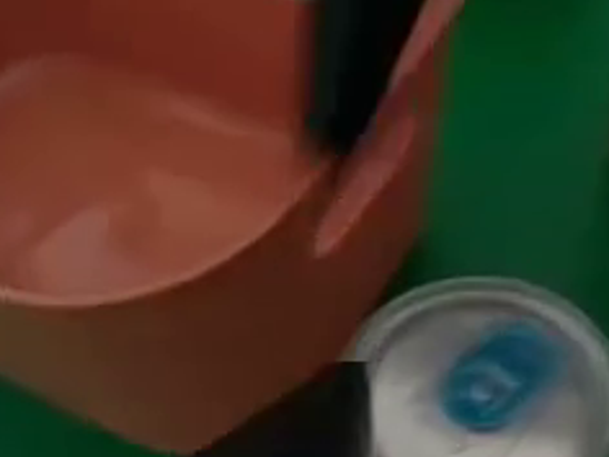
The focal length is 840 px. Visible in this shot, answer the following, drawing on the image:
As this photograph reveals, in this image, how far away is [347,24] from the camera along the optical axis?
13.8cm

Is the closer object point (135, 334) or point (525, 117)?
point (135, 334)

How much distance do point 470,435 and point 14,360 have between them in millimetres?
166

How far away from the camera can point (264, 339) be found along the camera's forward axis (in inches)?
9.49

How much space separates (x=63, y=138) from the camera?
417 mm

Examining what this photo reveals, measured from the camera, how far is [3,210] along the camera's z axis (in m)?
0.391

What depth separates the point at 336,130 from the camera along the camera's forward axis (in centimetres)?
14.2

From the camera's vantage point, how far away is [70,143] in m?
0.413

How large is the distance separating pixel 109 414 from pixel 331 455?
19.2 cm

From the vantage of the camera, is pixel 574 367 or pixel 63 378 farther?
pixel 63 378

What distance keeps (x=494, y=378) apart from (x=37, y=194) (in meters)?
0.287

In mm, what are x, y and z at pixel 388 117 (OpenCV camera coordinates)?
(25, -32, 245)

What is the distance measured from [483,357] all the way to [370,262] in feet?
0.440

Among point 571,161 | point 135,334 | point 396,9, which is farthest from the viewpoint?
point 571,161

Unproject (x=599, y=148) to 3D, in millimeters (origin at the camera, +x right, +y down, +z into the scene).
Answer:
(135, -37, 368)

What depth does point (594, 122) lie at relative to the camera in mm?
380

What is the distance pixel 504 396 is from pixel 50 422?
0.698 ft

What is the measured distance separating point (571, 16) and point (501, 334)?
0.326m

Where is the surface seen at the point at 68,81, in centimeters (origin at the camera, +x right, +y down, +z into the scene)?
(-11.3, -7.2, 44.5)

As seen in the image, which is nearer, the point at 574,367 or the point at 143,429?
the point at 574,367

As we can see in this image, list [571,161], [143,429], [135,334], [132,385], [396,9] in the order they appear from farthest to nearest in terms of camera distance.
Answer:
[571,161], [143,429], [132,385], [135,334], [396,9]

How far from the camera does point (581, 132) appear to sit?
0.377 metres

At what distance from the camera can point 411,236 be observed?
0.323 metres
